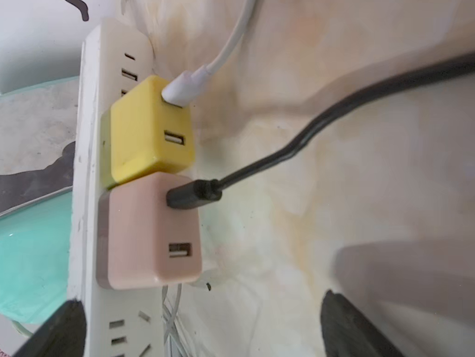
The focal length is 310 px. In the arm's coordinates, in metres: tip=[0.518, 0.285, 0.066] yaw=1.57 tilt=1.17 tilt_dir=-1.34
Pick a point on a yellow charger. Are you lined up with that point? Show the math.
Yellow charger: at (141, 129)
Where the gripper would land if lowered straight down: (321, 258)
Gap right in the image ≈ -0.061 m
Gap up in the image ≈ 0.024 m
Image right, in the arm's axes = (cos(yaw), sin(yaw)) = (cos(1.57), sin(1.57)) = (0.001, 1.000)
Image up, in the arm's axes = (-sin(yaw), cos(yaw)) = (-1.000, 0.001)
Move = gap right · image right + gap up · image up = -0.061 · (0.001, 1.000) + 0.024 · (-1.000, 0.001) = (-0.024, -0.061) m
Goal = tip + move = (0.518, 0.285) + (-0.024, -0.061) = (0.494, 0.224) m
Distance to move = √((-0.024)² + (-0.061)²) = 0.066 m
Lined up (within 0.02 m)? 0.066 ≥ 0.02, so no
